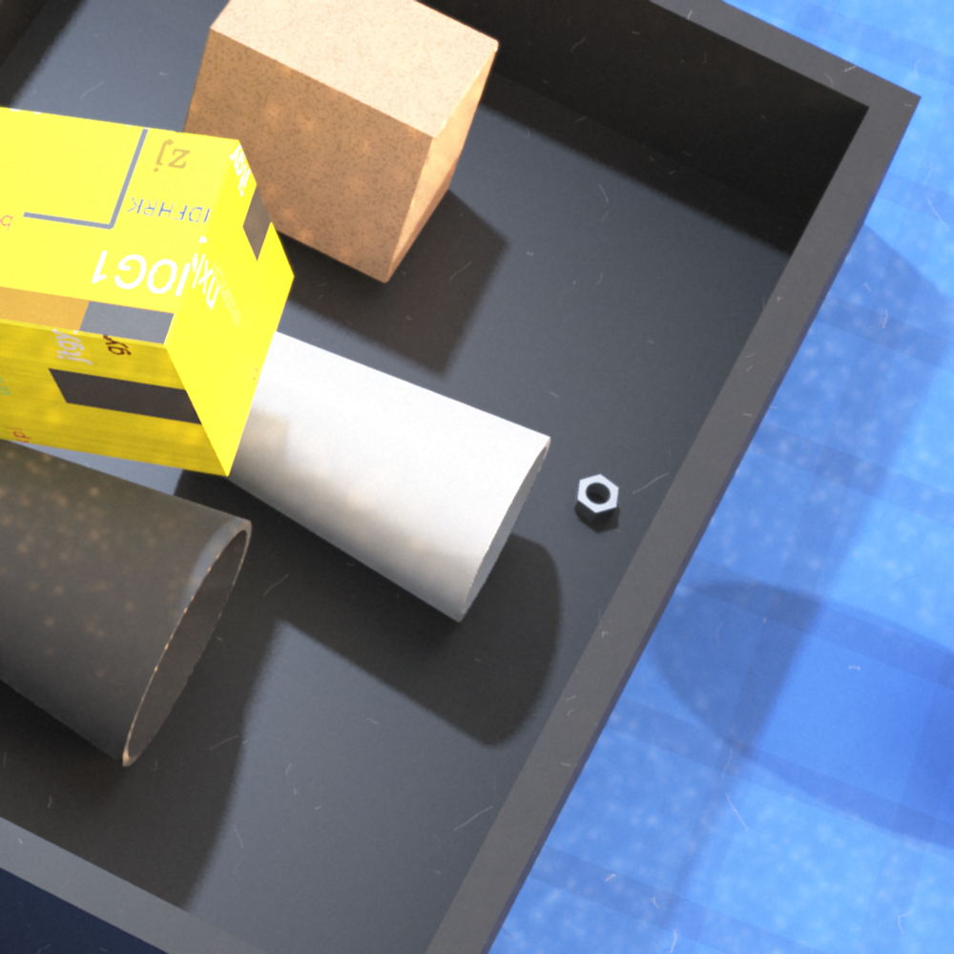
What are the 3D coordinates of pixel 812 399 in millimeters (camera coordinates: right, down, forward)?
(114, -26, 1320)

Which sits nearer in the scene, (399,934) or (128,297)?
(128,297)

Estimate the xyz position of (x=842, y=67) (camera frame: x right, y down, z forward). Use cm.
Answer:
(12.2, -13.7, 129.9)

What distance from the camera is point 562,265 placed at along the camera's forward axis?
4.351 feet

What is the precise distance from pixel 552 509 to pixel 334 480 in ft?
0.318

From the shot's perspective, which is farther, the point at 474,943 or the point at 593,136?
the point at 593,136

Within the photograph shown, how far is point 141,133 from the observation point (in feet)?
3.702

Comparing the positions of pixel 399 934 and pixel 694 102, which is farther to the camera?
pixel 694 102

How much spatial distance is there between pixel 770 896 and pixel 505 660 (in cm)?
11.3

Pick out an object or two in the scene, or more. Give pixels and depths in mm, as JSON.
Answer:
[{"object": "box", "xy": [343, 115], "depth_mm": 1255}, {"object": "nut", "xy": [600, 488], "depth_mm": 1279}]

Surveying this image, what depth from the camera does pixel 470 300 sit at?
131.2 centimetres

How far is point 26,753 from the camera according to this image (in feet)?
3.926

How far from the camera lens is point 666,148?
4.445 ft

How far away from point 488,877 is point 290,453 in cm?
16.3

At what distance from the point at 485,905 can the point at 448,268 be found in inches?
10.97

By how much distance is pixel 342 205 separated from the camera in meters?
1.282

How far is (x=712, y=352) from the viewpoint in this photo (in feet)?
4.326

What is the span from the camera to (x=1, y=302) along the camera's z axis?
1.109 m
